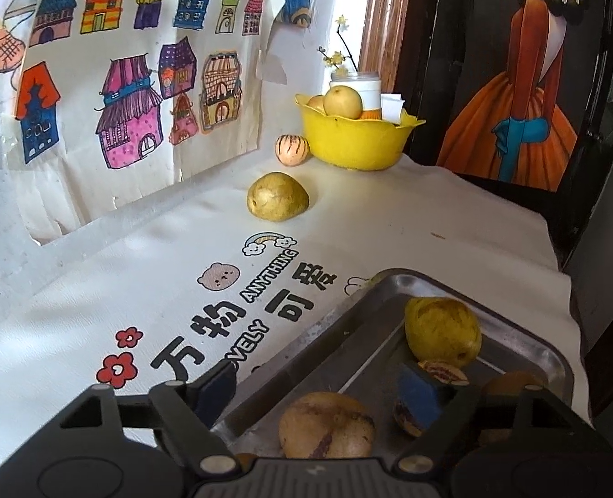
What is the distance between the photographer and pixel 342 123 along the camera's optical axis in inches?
18.27

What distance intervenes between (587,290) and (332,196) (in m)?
1.418

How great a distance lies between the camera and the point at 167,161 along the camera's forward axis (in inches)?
13.74

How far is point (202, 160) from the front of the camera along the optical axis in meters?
0.405

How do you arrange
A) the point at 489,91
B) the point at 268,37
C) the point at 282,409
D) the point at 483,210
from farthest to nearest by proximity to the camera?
the point at 489,91, the point at 483,210, the point at 268,37, the point at 282,409

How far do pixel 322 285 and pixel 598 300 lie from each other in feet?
4.594

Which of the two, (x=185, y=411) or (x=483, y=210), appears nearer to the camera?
(x=185, y=411)

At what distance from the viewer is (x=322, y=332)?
0.231 meters

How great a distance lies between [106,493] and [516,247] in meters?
0.500

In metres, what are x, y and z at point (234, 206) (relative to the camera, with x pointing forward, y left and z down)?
(0.405, 0.088, -0.052)

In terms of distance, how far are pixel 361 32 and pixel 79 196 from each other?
569mm

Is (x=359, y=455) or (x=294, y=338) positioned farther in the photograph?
(x=294, y=338)

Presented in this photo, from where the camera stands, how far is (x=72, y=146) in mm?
240

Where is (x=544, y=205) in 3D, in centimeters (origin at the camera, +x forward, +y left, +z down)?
(104.0, -89.0, -19.1)

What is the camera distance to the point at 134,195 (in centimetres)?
31.8

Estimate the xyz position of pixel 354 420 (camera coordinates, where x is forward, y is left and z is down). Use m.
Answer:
(0.148, -0.023, 0.083)

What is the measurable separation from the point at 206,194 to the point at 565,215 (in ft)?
4.553

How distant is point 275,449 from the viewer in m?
0.166

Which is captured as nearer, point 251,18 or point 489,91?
point 251,18

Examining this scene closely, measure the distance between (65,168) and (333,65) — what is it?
1.488 ft

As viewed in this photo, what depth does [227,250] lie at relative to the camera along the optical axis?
33.0 cm

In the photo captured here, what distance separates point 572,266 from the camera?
1.333 m

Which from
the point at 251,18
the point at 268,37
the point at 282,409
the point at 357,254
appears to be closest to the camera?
the point at 282,409
